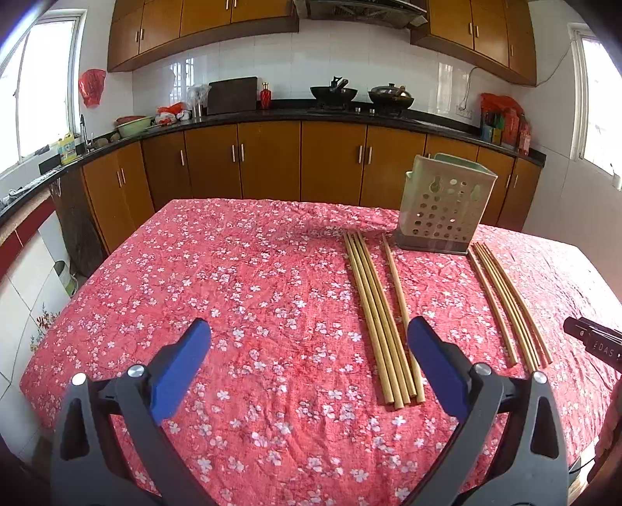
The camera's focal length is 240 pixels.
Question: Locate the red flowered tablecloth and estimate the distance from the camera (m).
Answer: [233, 292], 0.27 m

